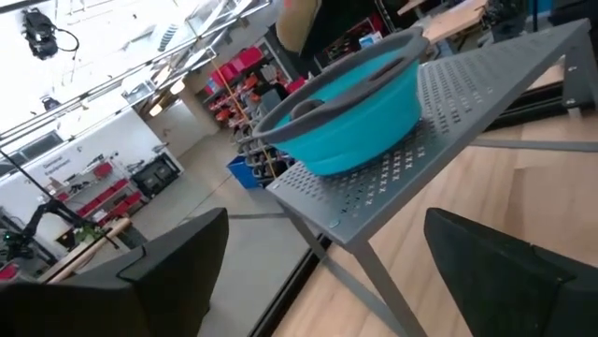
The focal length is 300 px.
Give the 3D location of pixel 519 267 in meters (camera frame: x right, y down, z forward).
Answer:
(0.048, 0.021, 0.066)

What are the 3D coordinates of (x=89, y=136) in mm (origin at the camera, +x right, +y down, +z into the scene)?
(-3063, -512, 4328)

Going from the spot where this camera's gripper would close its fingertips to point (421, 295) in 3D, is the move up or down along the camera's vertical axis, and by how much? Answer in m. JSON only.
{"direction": "down", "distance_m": 0.116}

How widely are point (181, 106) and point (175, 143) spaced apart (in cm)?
60.0

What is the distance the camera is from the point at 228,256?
2784 mm

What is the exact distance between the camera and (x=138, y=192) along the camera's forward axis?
464.2cm

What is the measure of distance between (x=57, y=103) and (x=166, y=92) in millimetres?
1440

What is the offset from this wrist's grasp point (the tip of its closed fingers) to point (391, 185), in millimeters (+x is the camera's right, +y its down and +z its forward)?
(63, -8, 138)

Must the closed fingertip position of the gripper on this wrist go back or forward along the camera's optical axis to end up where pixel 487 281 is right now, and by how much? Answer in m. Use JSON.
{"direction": "back", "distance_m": 0.033}

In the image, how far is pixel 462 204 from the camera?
0.41 metres

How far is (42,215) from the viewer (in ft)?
8.17

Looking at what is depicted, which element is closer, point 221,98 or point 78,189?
point 221,98

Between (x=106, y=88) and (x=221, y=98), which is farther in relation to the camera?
(x=106, y=88)

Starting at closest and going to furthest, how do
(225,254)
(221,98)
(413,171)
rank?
(413,171)
(225,254)
(221,98)

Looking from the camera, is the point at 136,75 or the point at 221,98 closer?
the point at 221,98

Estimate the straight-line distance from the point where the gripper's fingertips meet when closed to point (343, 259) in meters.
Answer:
0.37

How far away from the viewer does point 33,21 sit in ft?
11.43

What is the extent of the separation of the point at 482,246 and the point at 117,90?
210.62 inches

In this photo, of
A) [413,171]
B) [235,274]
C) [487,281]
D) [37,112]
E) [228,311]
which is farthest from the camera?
[37,112]

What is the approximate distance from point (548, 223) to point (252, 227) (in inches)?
113.18

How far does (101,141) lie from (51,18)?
63.63 inches

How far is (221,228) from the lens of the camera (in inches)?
3.89

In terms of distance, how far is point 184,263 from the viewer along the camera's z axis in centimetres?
7.4

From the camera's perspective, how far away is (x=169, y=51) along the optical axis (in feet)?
15.09

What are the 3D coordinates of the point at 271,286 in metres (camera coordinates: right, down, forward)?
(-0.201, 0.769, 2.021)

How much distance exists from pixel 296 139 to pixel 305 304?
264mm

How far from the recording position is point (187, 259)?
0.08 meters
